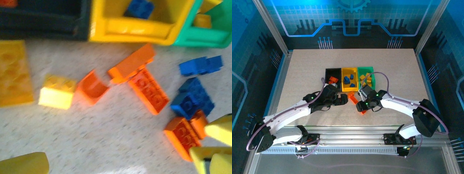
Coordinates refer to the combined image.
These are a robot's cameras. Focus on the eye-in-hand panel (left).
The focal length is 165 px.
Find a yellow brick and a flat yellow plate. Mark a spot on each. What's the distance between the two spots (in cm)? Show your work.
Yellow brick: pixel (56, 92), depth ~ 17.1 cm
Flat yellow plate: pixel (12, 71), depth ~ 16.2 cm
Difference across the image ~ 4.5 cm
Depth difference = 17.1 - 16.2 = 0.9 cm
Total distance = sqrt(difference across the image**2 + depth difference**2) = sqrt(4.5**2 + 0.9**2) = 4.6 cm
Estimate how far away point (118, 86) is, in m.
0.230
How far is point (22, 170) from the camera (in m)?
0.072
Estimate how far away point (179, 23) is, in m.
0.212
